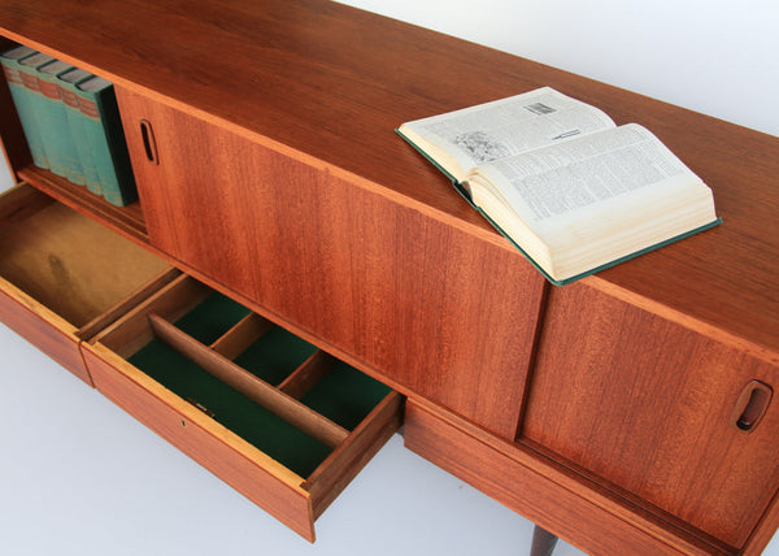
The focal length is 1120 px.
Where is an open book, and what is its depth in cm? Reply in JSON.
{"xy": [566, 181], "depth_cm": 120.8}
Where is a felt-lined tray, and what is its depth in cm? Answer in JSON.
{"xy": [244, 398], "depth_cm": 160.2}
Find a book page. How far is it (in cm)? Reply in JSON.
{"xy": [581, 176], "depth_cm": 121.4}
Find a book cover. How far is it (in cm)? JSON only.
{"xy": [107, 140], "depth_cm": 170.2}
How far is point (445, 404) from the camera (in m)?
1.42
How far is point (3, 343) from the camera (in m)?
1.80
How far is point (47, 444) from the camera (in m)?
1.64
